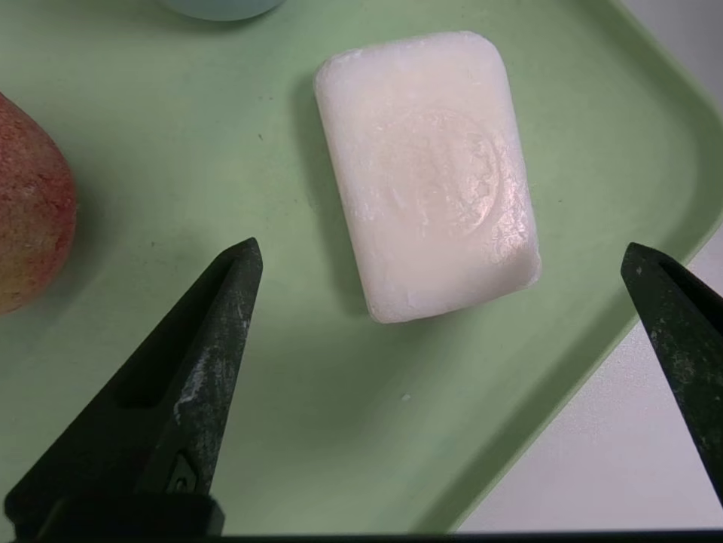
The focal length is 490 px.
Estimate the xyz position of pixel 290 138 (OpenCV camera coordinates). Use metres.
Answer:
(-0.025, -0.047, 0.174)

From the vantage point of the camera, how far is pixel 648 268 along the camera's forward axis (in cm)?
10.5

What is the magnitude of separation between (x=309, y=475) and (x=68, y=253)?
11.3 centimetres

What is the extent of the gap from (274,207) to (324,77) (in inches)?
1.95

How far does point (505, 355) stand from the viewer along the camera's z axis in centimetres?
18.1

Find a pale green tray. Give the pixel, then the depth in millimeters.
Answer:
(242, 151), 175 millimeters

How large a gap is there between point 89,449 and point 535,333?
0.497ft

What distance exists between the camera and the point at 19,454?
0.601 ft

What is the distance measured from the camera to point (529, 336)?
181mm

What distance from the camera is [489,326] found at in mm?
180

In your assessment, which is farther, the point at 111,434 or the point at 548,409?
the point at 548,409

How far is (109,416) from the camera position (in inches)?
2.99

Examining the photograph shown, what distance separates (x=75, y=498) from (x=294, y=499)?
13.6cm

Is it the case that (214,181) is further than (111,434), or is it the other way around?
(214,181)

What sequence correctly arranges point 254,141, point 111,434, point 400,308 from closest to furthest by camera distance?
point 111,434
point 400,308
point 254,141

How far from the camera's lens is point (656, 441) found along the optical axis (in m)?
0.186

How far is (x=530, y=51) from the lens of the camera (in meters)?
0.172

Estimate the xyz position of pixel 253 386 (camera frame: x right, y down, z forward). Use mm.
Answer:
(-39, 42, 182)

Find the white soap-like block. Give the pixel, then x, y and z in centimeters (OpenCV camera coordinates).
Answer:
[426,174], at (2.0, -3.0, 14.9)
